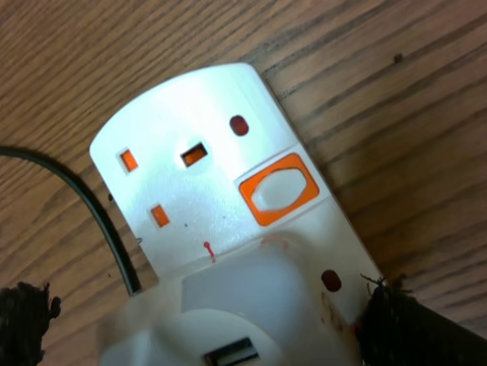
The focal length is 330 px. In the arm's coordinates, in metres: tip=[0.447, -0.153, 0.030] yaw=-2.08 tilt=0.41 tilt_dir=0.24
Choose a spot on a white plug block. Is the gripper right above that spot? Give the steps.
White plug block: at (232, 315)
Going straight down, the gripper lands at: (208, 302)
Gap right in the image: about 0.011 m
Gap up in the image: about 0.009 m (measured in the arm's xy plane; from this camera angle, the point appears below the landing spot)
Image right, in the arm's axes = (cos(yaw), sin(yaw)) = (cos(-2.08), sin(-2.08)) = (-0.487, -0.873)
Image up, in the arm's axes = (-sin(yaw), cos(yaw)) = (0.873, -0.487)
Move = gap right * image right + gap up * image up = 0.011 * (-0.487, -0.873) + 0.009 * (0.873, -0.487) = (0.002, -0.014) m
New position = tip + move = (0.447, -0.153) + (0.002, -0.014) = (0.449, -0.167) m
Distance to move = sqrt(0.002^2 + (-0.014)^2) = 0.014 m
Lined up (within 0.02 m)? 0.014 < 0.02, so yes
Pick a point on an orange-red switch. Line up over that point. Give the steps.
Orange-red switch: at (278, 193)
Going straight down, the gripper lands at: (208, 302)
Gap right in the image: about 0.017 m
Gap up in the image: about 0.030 m
Image right, in the arm's axes = (cos(yaw), sin(yaw)) = (cos(-2.08), sin(-2.08)) = (-0.487, -0.873)
Image up, in the arm's axes = (-sin(yaw), cos(yaw)) = (0.873, -0.487)
Move = gap right * image right + gap up * image up = 0.017 * (-0.487, -0.873) + 0.030 * (0.873, -0.487) = (0.018, -0.029) m
New position = tip + move = (0.447, -0.153) + (0.018, -0.029) = (0.465, -0.182) m
Distance to move = sqrt(0.018^2 + (-0.029)^2) = 0.034 m
Already lined up (within 0.02 m)? 0.034 >= 0.02, so no
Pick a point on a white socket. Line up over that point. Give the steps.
White socket: at (203, 153)
Going straight down, the gripper lands at: (208, 302)
Gap right in the image: about -0.008 m
Gap up in the image: about 0.043 m
Image right, in the arm's axes = (cos(yaw), sin(yaw)) = (cos(-2.08), sin(-2.08)) = (-0.487, -0.873)
Image up, in the arm's axes = (-sin(yaw), cos(yaw)) = (0.873, -0.487)
Move = gap right * image right + gap up * image up = -0.008 * (-0.487, -0.873) + 0.043 * (0.873, -0.487) = (0.041, -0.014) m
New position = tip + move = (0.447, -0.153) + (0.041, -0.014) = (0.488, -0.167) m
Distance to move = sqrt(0.041^2 + (-0.014)^2) = 0.043 m
Already lined up (within 0.02 m)? 0.043 >= 0.02, so no
